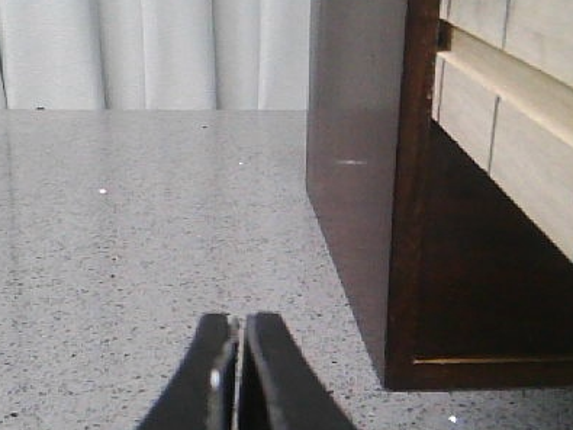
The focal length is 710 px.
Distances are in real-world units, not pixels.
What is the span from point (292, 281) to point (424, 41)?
0.587 feet

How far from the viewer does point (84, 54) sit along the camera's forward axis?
2.411 feet

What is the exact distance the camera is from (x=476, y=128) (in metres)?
0.218

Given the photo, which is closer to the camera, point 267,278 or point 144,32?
point 267,278

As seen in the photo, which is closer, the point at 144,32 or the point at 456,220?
the point at 456,220

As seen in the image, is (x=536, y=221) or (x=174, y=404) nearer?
(x=174, y=404)

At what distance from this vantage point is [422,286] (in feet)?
0.947

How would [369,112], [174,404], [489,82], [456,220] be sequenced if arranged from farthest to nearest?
1. [369,112]
2. [456,220]
3. [489,82]
4. [174,404]

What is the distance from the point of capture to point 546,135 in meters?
0.169

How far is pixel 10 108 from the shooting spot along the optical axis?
753 mm

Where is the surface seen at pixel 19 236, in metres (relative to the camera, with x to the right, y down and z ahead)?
(-0.168, 0.013, 0.444)

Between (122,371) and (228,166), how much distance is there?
291 mm

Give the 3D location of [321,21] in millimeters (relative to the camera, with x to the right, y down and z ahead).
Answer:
(22, -120, 438)

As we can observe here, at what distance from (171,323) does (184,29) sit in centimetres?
45.7

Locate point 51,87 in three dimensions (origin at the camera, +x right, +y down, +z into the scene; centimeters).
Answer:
(-25.2, -13.6, 74.7)

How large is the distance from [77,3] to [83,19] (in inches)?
0.67

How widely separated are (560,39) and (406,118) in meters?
0.103

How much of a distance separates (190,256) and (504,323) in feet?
0.627

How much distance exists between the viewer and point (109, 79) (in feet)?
2.485

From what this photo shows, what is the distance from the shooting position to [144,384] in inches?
11.98

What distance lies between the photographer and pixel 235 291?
0.382 m

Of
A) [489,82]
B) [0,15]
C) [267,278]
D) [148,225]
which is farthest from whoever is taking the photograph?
[0,15]

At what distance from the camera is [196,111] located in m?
0.760
